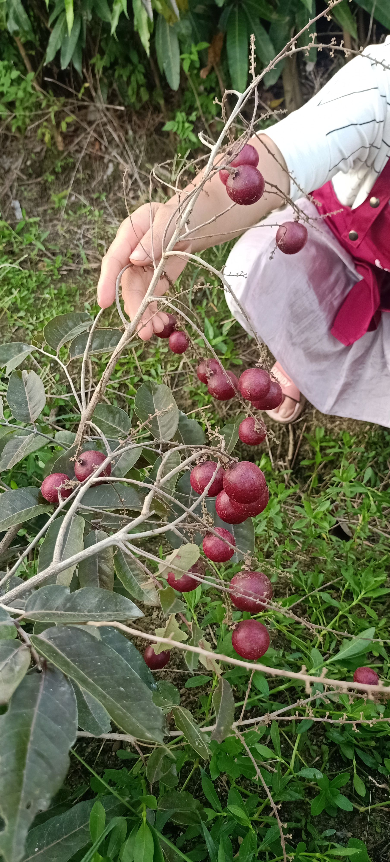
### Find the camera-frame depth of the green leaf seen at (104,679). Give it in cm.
43.3 cm

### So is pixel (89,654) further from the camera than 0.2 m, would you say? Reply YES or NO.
YES

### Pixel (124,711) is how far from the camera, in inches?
16.6 in

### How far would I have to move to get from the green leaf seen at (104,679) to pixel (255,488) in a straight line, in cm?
19.6 cm

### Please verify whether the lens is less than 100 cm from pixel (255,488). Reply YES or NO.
YES

